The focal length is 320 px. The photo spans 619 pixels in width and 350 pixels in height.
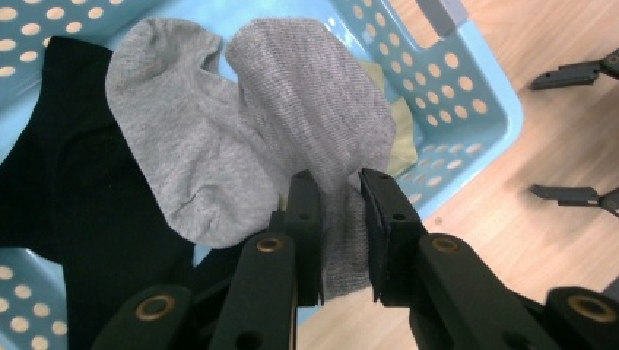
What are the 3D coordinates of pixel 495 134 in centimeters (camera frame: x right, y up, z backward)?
(10.0, 2.2, -17.0)

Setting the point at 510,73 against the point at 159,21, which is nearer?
the point at 159,21

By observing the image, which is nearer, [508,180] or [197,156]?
[197,156]

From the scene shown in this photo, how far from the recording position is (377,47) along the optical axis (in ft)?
0.716

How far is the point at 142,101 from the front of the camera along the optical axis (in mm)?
189

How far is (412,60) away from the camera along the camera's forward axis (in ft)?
0.652

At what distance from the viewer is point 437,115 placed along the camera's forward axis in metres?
0.213

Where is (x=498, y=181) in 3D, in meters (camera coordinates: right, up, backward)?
(0.154, -0.005, -0.258)

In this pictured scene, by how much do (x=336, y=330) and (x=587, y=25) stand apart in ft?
1.061

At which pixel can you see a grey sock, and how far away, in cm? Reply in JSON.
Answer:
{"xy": [314, 110], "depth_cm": 10.0}

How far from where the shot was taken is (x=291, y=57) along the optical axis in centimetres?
9.7

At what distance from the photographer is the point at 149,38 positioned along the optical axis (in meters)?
0.186

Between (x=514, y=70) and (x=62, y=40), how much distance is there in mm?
319

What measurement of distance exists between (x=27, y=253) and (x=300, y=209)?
218mm

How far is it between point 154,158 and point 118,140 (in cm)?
2.5

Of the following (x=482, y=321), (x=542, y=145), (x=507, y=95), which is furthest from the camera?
(x=542, y=145)

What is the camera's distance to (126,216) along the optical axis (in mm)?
201

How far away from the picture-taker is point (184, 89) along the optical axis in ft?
0.654
